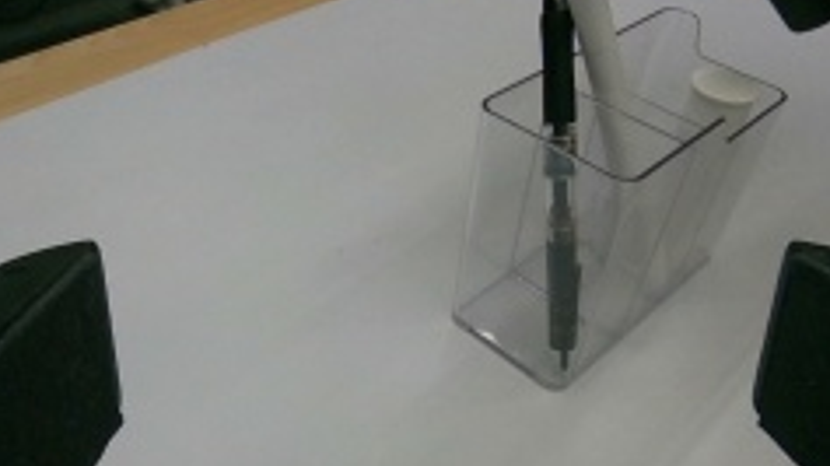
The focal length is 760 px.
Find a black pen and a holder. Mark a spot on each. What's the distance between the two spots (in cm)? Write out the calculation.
Black pen: at (562, 268), depth ~ 26.6 cm
Holder: at (628, 229), depth ~ 24.9 cm
Offset across the image ~ 2.1 cm
Depth offset = 26.6 - 24.9 = 1.7 cm
Straight-line distance = sqrt(offset across the image**2 + depth offset**2) = sqrt(2.1**2 + 1.7**2) = 2.7 cm
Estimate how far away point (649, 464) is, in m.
0.282
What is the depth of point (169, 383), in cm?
30.0
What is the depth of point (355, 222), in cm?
37.4
